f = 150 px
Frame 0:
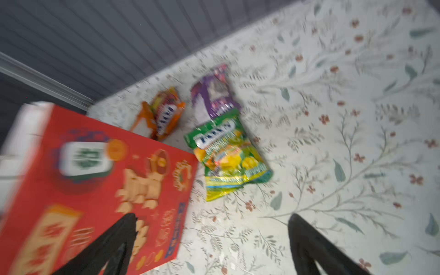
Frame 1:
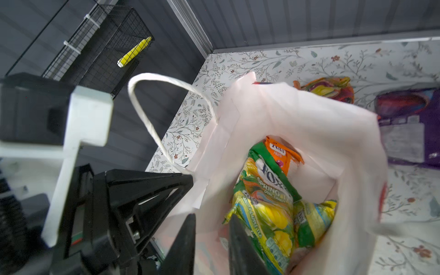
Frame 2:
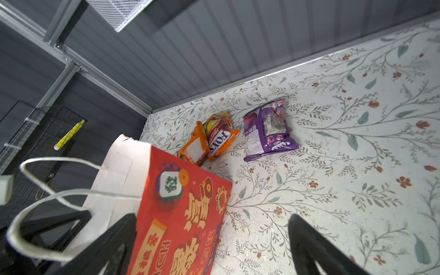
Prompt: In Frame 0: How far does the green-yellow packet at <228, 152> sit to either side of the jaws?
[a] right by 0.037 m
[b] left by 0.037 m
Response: a

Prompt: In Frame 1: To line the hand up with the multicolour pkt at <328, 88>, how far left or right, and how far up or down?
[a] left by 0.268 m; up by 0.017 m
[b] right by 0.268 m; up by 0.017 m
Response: b

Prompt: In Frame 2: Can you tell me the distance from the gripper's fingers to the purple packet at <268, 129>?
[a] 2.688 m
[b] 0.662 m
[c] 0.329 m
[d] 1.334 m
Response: c

